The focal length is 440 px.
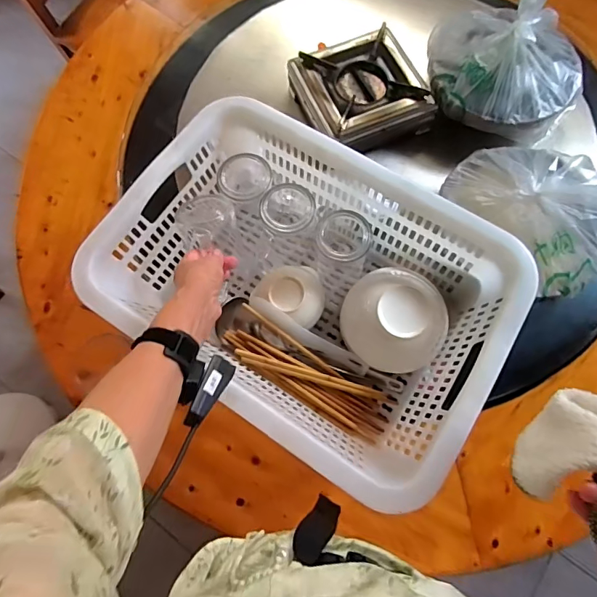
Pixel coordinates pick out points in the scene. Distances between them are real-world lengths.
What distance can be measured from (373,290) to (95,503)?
0.43 metres

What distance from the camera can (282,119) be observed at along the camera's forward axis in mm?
609

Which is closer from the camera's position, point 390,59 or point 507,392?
point 507,392

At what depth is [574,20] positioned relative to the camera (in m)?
0.93

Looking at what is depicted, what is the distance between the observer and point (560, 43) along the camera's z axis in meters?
0.73

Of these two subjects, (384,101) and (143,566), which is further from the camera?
(384,101)

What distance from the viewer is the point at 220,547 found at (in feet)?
1.59

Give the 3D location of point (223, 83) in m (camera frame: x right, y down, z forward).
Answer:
(-0.149, -0.426, 0.849)

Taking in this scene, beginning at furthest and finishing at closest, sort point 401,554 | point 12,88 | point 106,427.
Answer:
point 12,88 > point 401,554 > point 106,427

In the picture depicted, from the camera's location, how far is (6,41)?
1791 mm

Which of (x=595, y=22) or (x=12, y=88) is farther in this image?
(x=12, y=88)

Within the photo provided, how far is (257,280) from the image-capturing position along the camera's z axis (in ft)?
2.40

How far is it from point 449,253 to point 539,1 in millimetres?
371

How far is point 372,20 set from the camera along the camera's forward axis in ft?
2.98

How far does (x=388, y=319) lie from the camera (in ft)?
2.00

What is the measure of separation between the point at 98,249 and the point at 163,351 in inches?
9.05

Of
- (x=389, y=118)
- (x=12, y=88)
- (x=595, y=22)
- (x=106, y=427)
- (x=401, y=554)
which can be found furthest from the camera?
(x=12, y=88)

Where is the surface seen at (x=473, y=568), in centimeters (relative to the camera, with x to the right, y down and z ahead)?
(24.5, 37.4, 64.5)

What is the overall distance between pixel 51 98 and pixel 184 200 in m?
0.51

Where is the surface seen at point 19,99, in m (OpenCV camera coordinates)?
(-1.150, -0.821, 1.798)

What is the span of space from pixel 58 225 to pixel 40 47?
144.6cm

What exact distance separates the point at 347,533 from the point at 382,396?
21.8 centimetres

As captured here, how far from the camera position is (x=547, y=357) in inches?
27.73
